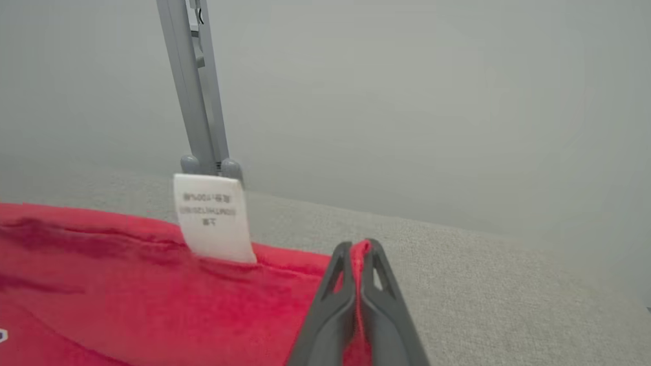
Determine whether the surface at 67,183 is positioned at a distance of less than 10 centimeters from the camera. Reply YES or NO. NO.
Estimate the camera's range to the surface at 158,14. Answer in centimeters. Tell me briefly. The distance from the camera to the surface at 158,14 is 53 centimeters.
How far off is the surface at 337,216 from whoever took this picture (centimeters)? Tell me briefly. The surface at 337,216 appears at a camera distance of 31 centimeters.
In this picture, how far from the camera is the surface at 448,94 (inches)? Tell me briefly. In this image, the depth of the surface at 448,94 is roughly 19 inches.
